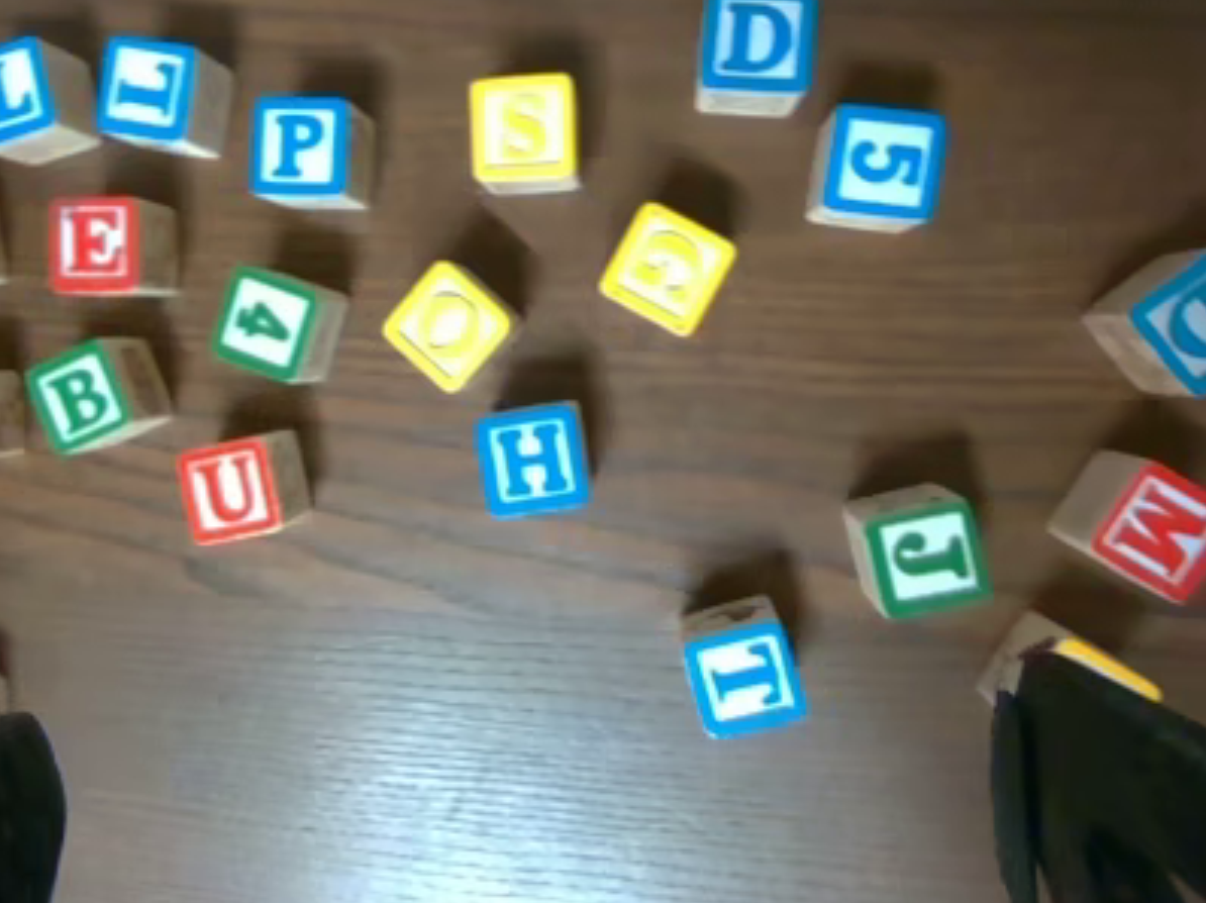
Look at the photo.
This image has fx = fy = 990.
Sorting the yellow cube at pixel (453, 322) and the block at pixel (674, 259) by pixel x in descending order, which comes first, the yellow cube at pixel (453, 322) or the block at pixel (674, 259)?
A) the block
B) the yellow cube
=> A
In image terms, which way, left or right, should the gripper shift to go from the yellow cube at pixel (453, 322) over to the block at pixel (674, 259)?
A) left
B) right
=> B
